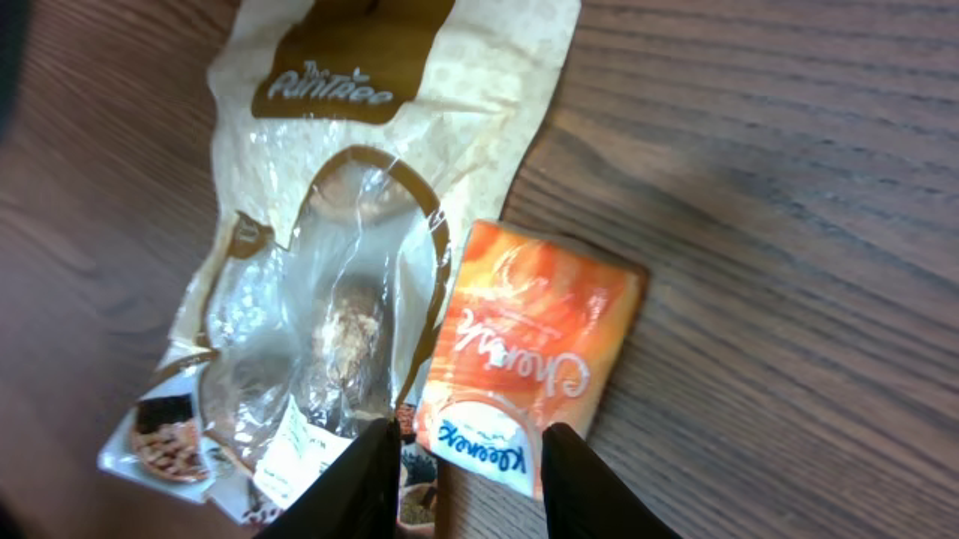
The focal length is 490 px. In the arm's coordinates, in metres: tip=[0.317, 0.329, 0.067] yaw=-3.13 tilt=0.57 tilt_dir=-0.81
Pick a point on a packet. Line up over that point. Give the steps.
Packet: pixel (544, 301)
Spot straight below the gripper: (543, 385)
Gap right in the picture ≈ -0.001 m
Gap up in the picture ≈ 0.024 m
Picture right, in the arm's axes = (cos(yaw), sin(yaw)) = (cos(-3.13), sin(-3.13)) = (-1.000, -0.012)
Picture up, in the arm's axes = (-sin(yaw), cos(yaw)) = (0.012, -1.000)
Move = gap right × picture right + gap up × picture up = -0.001 × (-1.000, -0.012) + 0.024 × (0.012, -1.000) = (0.001, -0.024) m
Goal = tip + move = (0.317, 0.329) + (0.001, -0.024) = (0.318, 0.305) m
Distance to move = √(0.001² + (-0.024)²) = 0.024 m
Lined up to begin with (within 0.02 m)? 0.024 ≥ 0.02, so no
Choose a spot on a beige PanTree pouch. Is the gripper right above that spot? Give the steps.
Beige PanTree pouch: pixel (384, 95)
Spot straight below the gripper: (543, 385)
Gap right in the picture ≈ -0.057 m
Gap up in the picture ≈ 0.091 m
Picture right, in the arm's axes = (cos(yaw), sin(yaw)) = (cos(-3.13), sin(-3.13)) = (-1.000, -0.012)
Picture up, in the arm's axes = (-sin(yaw), cos(yaw)) = (0.012, -1.000)
Move = gap right × picture right + gap up × picture up = -0.057 × (-1.000, -0.012) + 0.091 × (0.012, -1.000) = (0.058, -0.090) m
Goal = tip + move = (0.317, 0.329) + (0.058, -0.090) = (0.375, 0.239) m
Distance to move = √(0.058² + (-0.090)²) = 0.107 m
Lined up (within 0.02 m)? 0.107 ≥ 0.02, so no
